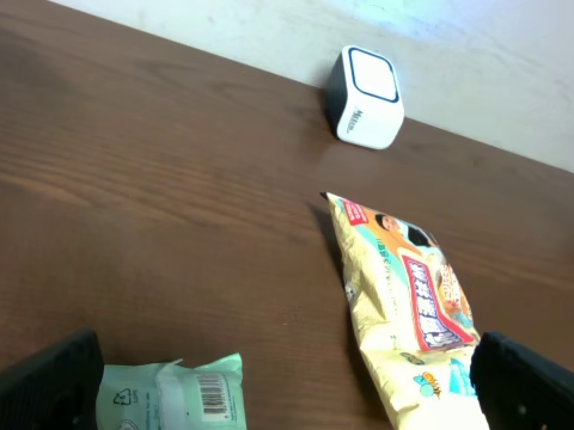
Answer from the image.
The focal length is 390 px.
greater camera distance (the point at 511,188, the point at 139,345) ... point at 511,188
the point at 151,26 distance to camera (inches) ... 20.3
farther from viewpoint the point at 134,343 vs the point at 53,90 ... point at 53,90
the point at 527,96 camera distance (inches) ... 26.1
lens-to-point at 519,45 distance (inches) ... 23.5
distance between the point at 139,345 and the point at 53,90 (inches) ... 10.6
